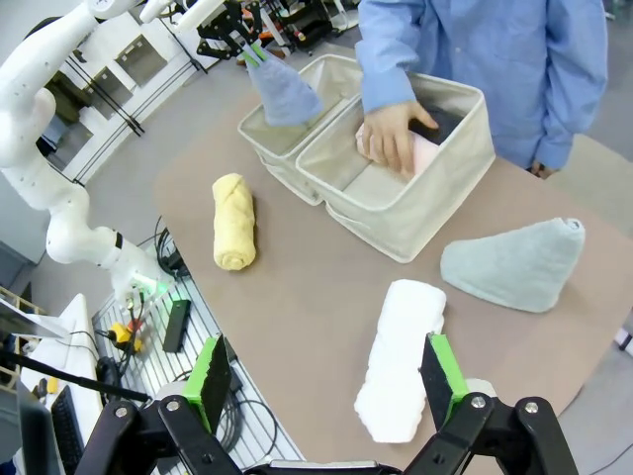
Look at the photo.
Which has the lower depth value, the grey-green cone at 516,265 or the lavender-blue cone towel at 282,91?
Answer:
grey-green cone
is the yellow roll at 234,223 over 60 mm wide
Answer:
Yes
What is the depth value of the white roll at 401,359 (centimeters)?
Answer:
43.4
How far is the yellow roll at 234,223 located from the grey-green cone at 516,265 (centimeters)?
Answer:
51.6
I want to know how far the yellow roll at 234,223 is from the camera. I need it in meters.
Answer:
0.699
